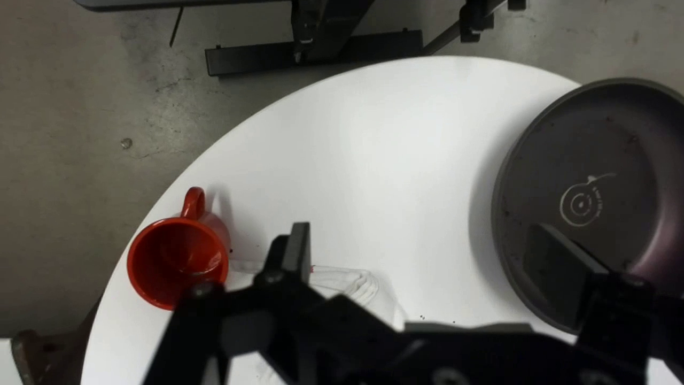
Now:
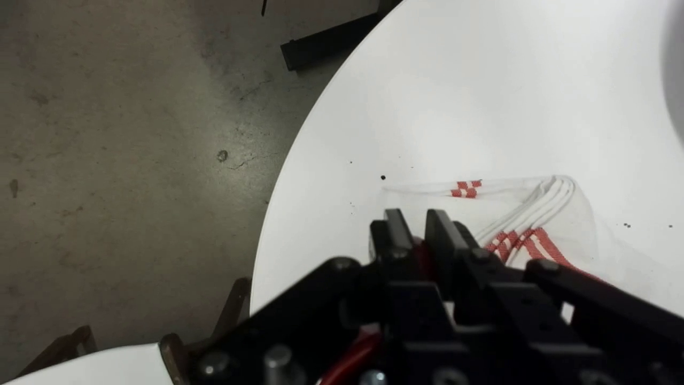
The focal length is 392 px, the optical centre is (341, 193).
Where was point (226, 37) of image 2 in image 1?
[151, 25]
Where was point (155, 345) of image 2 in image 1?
[7, 341]
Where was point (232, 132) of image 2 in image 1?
[141, 122]
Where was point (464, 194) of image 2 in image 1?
hidden
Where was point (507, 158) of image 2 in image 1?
[339, 251]
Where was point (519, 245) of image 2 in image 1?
hidden
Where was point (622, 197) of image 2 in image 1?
[423, 295]
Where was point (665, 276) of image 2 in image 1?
hidden
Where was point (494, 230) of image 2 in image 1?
hidden
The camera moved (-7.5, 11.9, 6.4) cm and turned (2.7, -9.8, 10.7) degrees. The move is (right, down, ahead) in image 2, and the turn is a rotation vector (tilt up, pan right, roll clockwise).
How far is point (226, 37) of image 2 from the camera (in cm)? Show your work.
Match in image 1: (151, 25)
Lens distortion: small
With the camera's turn undone = (151, 25) rotated by (-2.7, 9.8, -10.7) degrees = (207, 86)
Parallax in y = 86 − 37 = 49 px
Pixels from centre = 86 − 193 = -107 px
Depth = (focal length × move down − pixels from centre × move ahead) ÷ parallax = (392 × 11.9 − (-107) × 6.4) ÷ 49 = (4664.8 − (-684.8)) ÷ 49 = 5349.6 ÷ 49 = 109.2 cm
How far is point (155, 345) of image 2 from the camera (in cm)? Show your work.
Match in image 1: (7, 341)
Lens distortion: small
With the camera's turn undone = (7, 341) rotated by (-2.7, 9.8, -10.7) degrees = (133, 393)
Parallax in y = 393 − 345 = 48 px
Pixels from centre = 393 − 193 = 200 px
Depth = (focal length × move down − pixels from centre × move ahead) ÷ parallax = (392 × 11.9 − 200 × 6.4) ÷ 48 = (4664.8 − 1280) ÷ 48 = 3384.8 ÷ 48 = 70.5 cm
